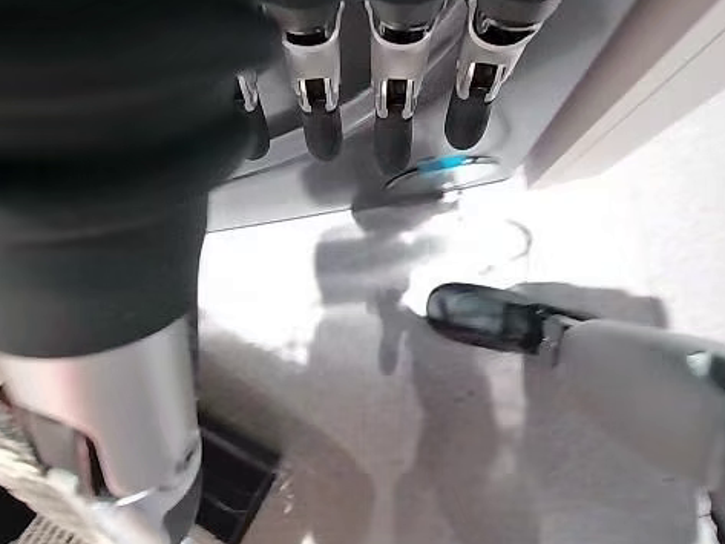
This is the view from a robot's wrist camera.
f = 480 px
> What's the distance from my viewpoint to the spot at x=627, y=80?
around 25.1 centimeters
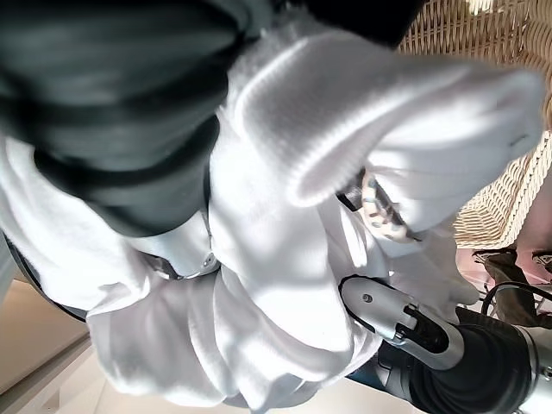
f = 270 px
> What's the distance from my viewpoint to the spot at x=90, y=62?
around 5.1 centimeters
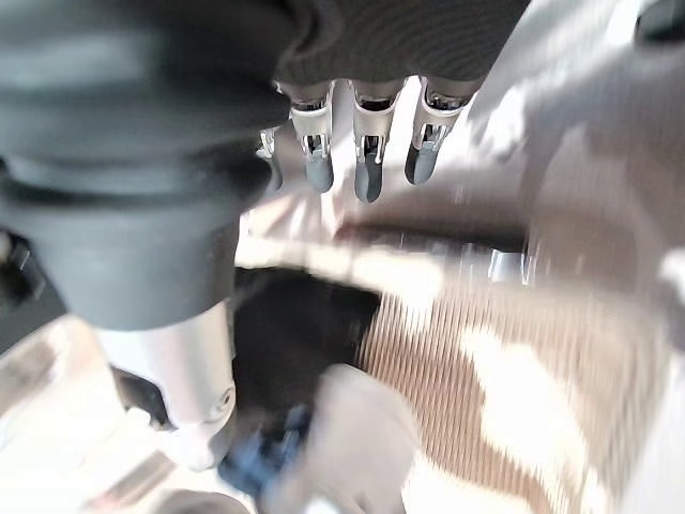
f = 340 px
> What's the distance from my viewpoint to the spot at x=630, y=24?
around 32.1 centimeters
